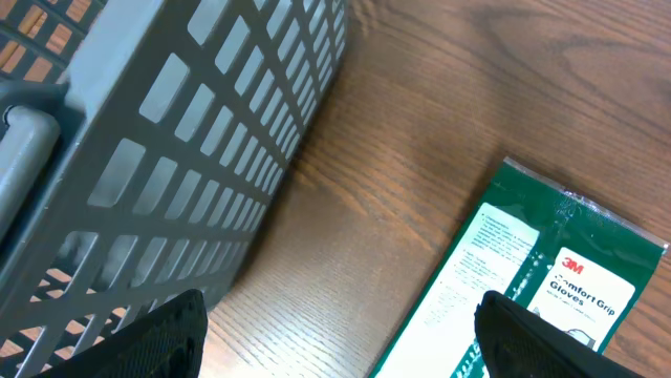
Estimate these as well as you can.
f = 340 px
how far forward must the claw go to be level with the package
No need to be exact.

16 centimetres ahead.

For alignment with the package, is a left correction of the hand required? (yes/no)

No.

